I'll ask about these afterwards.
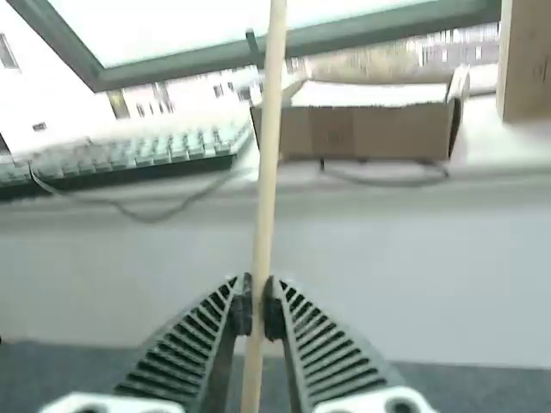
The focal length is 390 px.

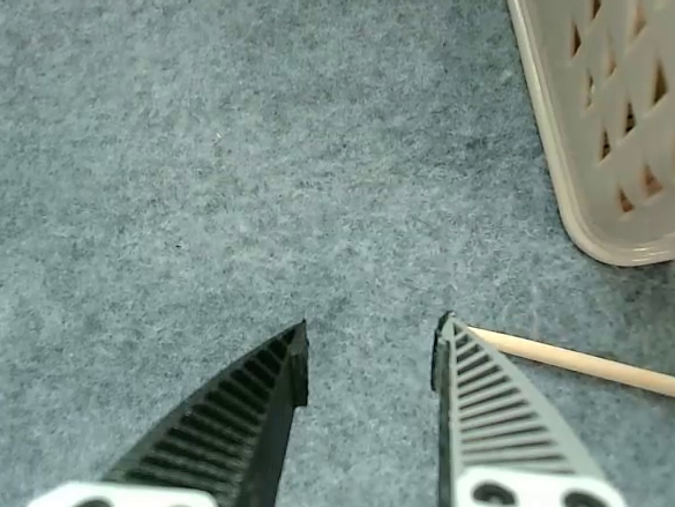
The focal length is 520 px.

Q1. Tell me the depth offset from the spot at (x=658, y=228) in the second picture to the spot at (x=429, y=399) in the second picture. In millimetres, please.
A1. 29 millimeters.

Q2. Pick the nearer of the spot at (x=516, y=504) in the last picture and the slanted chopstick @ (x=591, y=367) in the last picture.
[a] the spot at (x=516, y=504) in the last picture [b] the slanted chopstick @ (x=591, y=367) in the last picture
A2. [a] the spot at (x=516, y=504) in the last picture

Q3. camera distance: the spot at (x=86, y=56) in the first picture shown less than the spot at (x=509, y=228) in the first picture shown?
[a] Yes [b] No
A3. [b] No

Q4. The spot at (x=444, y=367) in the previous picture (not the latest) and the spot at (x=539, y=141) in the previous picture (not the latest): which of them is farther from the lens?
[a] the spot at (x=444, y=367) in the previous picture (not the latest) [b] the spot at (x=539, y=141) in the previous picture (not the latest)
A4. [a] the spot at (x=444, y=367) in the previous picture (not the latest)

